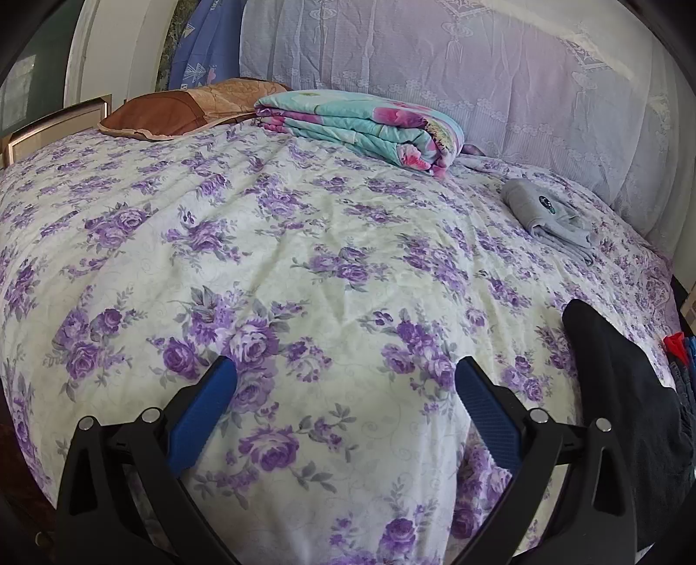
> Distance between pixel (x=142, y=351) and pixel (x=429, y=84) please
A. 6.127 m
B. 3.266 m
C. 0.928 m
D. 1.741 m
C
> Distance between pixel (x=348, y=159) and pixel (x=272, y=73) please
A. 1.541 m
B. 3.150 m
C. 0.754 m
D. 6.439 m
C
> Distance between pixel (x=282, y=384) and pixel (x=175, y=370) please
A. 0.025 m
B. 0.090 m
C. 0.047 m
C
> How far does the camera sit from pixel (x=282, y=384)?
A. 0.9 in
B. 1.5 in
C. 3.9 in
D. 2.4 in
C
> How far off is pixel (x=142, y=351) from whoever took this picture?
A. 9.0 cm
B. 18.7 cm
A
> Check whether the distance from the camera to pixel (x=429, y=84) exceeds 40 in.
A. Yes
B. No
B
